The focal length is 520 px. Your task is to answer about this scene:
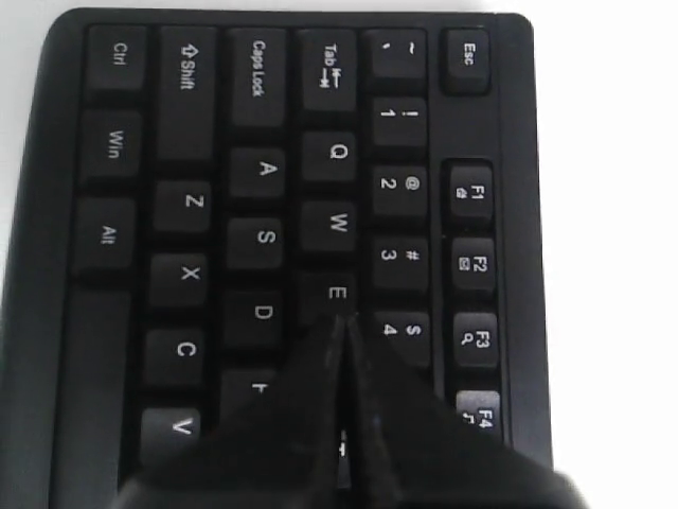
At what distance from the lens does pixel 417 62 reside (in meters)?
0.14

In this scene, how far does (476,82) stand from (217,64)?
71mm

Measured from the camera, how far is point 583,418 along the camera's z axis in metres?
0.15

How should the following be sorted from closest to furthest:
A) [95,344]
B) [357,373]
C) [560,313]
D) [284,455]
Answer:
[284,455]
[357,373]
[95,344]
[560,313]

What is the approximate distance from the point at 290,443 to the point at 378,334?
1.63 inches

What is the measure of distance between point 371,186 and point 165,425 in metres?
0.08

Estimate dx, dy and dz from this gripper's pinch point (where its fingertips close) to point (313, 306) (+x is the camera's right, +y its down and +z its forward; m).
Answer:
(-0.008, -0.015, 0.013)

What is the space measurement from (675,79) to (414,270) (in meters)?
0.10

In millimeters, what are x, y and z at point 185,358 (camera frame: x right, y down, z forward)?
(-38, 31, 131)

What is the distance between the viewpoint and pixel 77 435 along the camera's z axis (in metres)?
0.13

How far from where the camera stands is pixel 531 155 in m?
0.14

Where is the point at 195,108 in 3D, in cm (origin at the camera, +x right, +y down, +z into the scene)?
(-3.8, -3.3, 14.0)

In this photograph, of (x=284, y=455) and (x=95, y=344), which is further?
(x=95, y=344)

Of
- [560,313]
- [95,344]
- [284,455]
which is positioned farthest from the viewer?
[560,313]

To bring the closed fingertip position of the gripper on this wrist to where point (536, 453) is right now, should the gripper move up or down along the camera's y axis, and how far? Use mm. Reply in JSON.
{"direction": "down", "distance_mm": 22}

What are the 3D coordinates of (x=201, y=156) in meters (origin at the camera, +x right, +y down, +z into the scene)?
(-0.036, -0.020, 0.138)

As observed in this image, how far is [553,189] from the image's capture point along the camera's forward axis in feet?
0.51

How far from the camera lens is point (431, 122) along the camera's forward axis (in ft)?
0.47

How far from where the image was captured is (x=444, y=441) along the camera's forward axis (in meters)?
0.07

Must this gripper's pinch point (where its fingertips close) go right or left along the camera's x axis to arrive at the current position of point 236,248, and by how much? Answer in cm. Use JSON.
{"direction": "left", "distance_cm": 2.8}

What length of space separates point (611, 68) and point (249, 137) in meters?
0.11

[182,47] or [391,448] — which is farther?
[182,47]

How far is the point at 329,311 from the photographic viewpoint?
13.3cm

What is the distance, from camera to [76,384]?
0.13m

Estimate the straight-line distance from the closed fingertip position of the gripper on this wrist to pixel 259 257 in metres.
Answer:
0.04

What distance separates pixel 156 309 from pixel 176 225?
2.2cm

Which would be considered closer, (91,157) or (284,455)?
(284,455)
